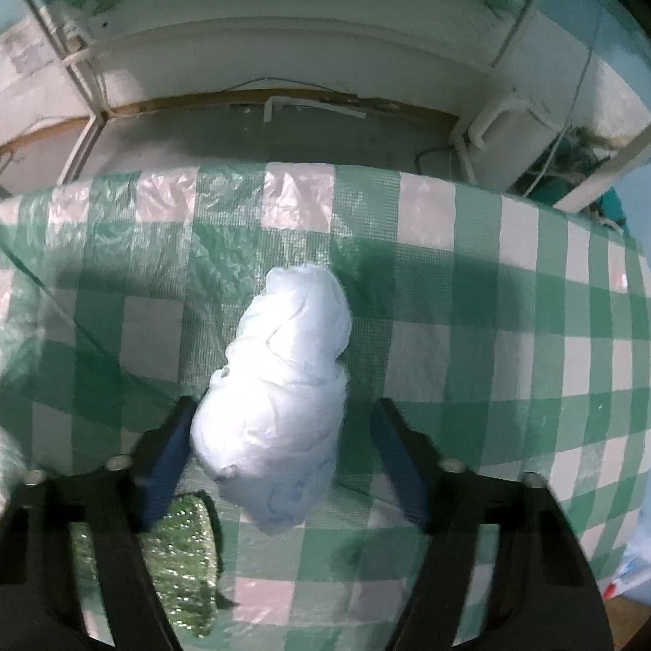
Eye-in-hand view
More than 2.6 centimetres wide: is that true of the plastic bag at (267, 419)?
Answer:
Yep
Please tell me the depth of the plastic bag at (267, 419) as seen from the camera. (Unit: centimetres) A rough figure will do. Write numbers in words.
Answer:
Eight centimetres
